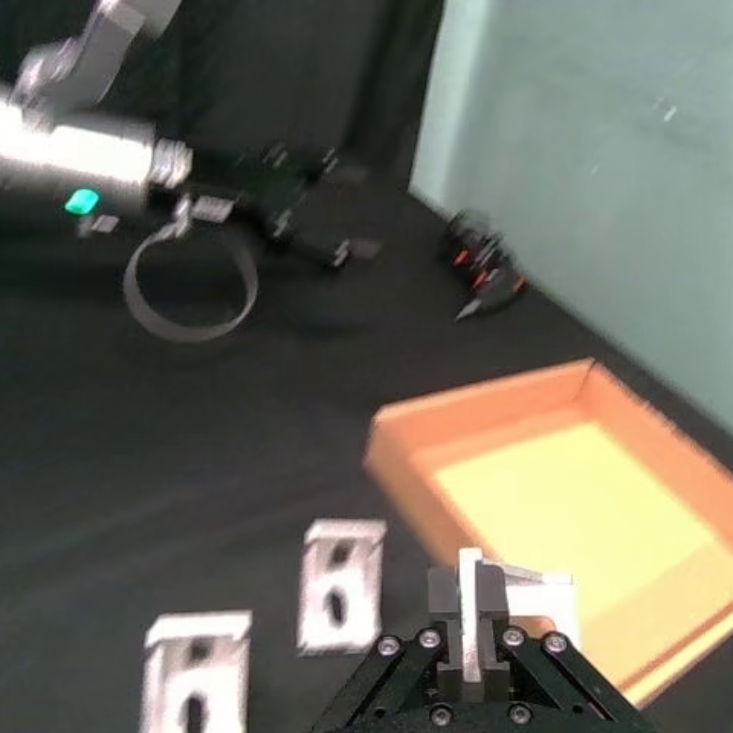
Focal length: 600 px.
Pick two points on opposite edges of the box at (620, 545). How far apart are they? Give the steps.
Physical size ≈ 20.5 cm
Edges: (436, 394), (727, 634)
Apparent size = sqrt((727 - 436)^2 + (634 - 394)^2) = 377 px
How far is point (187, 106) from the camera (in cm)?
83.3
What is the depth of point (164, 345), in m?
0.426
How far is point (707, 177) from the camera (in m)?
0.777
